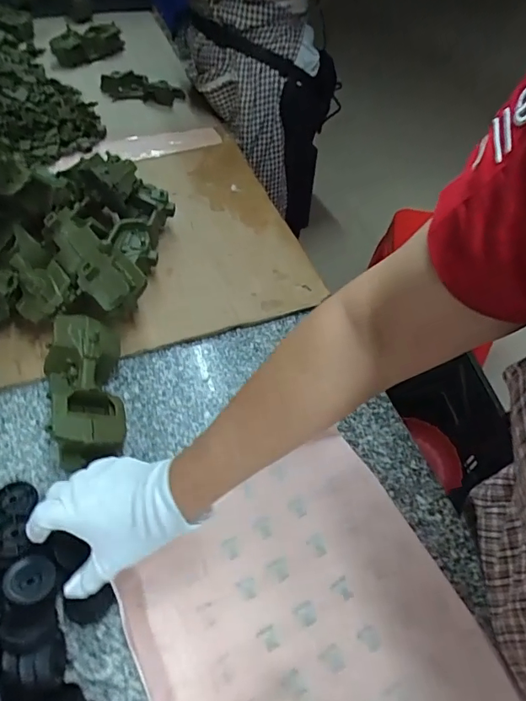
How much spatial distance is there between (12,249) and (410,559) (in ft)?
2.082

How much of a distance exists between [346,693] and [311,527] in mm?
145

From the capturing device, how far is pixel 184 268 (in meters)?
0.752

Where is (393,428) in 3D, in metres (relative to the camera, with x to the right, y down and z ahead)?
(0.159, 0.095, 0.593)

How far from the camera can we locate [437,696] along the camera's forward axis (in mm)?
426

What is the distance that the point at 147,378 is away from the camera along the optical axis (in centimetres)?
62.9

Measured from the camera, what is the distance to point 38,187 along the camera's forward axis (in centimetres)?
68.3

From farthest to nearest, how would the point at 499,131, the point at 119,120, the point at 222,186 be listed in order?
1. the point at 119,120
2. the point at 222,186
3. the point at 499,131

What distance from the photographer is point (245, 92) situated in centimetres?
98.8

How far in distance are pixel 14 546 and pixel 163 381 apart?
247 millimetres

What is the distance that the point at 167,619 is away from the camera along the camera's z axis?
0.451 meters

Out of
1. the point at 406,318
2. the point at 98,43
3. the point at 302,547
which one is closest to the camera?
the point at 406,318

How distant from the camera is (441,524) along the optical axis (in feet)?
1.712

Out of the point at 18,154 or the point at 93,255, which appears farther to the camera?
the point at 18,154

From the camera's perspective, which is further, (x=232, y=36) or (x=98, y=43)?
(x=98, y=43)

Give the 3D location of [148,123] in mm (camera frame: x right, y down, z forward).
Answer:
(-252, -502, 1073)

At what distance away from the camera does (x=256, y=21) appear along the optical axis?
0.928m

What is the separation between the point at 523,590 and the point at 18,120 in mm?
1086

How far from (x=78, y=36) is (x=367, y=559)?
4.495ft

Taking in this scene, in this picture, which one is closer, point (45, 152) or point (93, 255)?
point (93, 255)

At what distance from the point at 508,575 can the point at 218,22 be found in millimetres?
1042

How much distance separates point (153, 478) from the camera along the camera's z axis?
1.388 feet

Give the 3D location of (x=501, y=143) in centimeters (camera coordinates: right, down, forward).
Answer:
(11.1, -9.6, 22.6)
